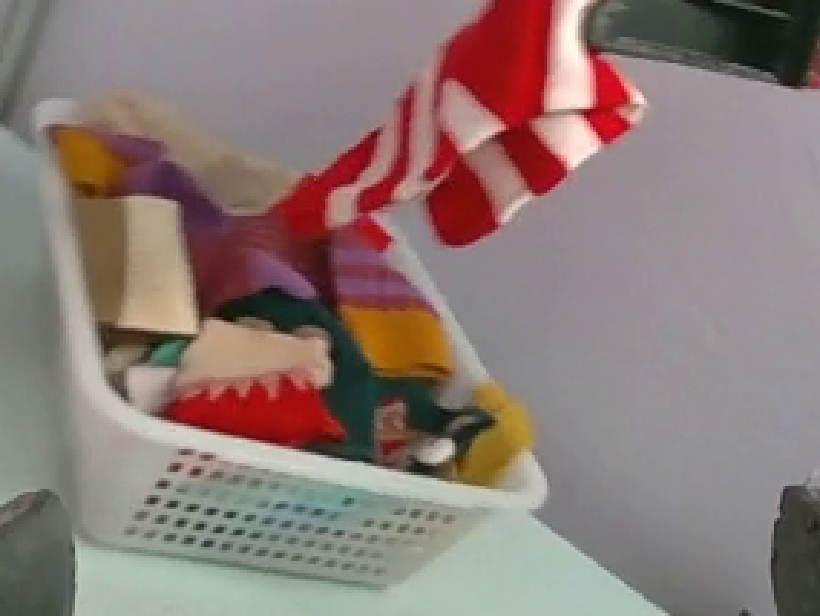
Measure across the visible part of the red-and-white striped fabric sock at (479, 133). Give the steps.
Actual span ≈ 6.2 cm
Endpoints: (421, 74), (540, 195)
Span in pixels = √((540 - 421)² + (195 - 74)²) = 170 px
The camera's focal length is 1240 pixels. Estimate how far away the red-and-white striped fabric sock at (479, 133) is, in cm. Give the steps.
Depth = focal length × actual span / span in pixels = 1240 × 6.2 / 170 = 45.2 cm
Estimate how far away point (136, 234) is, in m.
0.67
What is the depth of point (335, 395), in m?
0.69
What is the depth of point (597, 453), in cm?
91.1
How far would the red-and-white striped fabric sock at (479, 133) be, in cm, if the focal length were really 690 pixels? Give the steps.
Depth = focal length × actual span / span in pixels = 690 × 6.2 / 170 = 25.2 cm
